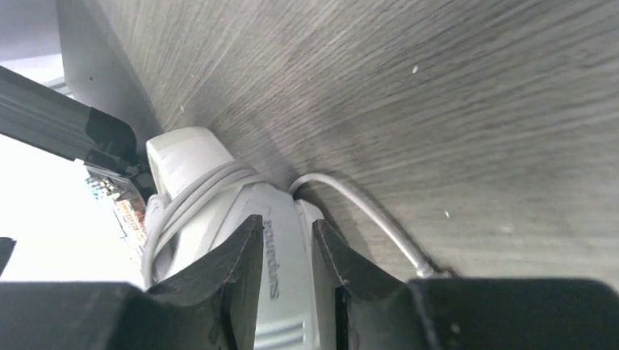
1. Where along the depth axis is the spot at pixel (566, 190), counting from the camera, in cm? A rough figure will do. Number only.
10
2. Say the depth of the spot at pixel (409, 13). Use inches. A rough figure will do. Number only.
4
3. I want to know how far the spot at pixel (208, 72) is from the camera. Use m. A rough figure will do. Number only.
0.22
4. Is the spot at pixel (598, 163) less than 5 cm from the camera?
no
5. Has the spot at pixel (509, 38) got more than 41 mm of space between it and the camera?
yes
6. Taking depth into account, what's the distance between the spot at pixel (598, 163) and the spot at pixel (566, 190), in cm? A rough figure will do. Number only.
1
